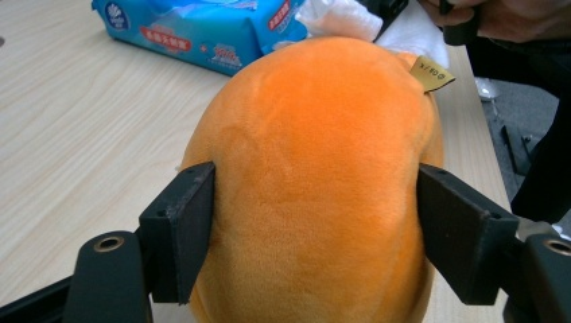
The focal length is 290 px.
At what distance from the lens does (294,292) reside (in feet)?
0.235

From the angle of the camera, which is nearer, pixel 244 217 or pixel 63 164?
pixel 244 217

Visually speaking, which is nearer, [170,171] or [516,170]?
[170,171]

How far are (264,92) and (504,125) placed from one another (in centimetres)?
154.7

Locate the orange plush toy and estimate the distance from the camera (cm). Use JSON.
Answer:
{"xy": [314, 182], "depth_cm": 7.7}

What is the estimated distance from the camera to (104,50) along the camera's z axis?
31.0cm

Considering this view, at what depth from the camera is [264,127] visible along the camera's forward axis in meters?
0.084

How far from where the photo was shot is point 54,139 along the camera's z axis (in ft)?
0.729

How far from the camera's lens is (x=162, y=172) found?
0.206 m

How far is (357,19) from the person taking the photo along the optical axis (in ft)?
0.396

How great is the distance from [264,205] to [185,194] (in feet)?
0.068

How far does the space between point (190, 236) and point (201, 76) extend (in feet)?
0.805

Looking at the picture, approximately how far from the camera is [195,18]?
25.6cm

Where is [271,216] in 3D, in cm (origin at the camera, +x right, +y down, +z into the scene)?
(-0.4, 1.5, 7.8)

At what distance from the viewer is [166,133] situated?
9.15 inches

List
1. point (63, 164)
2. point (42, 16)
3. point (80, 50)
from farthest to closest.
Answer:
point (42, 16)
point (80, 50)
point (63, 164)

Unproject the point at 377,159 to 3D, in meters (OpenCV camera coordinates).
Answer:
(0.024, -0.001, 0.077)
